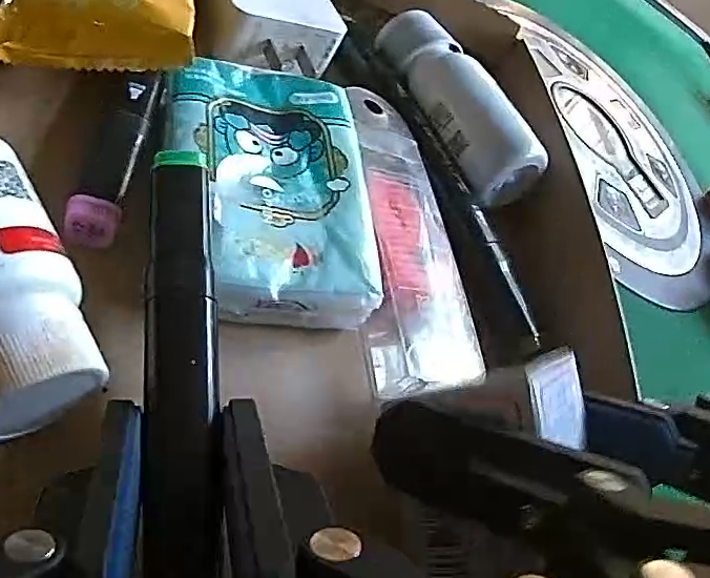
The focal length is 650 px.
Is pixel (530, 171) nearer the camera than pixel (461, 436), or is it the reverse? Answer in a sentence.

Pixel (461, 436) sits closer.

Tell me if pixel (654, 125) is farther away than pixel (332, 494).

Yes.

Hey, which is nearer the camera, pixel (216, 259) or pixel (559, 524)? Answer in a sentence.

It's pixel (559, 524).

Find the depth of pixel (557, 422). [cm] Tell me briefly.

Depth: 12.6 centimeters.

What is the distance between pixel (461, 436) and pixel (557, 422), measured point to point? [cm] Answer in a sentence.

The distance is about 2.4 centimeters.

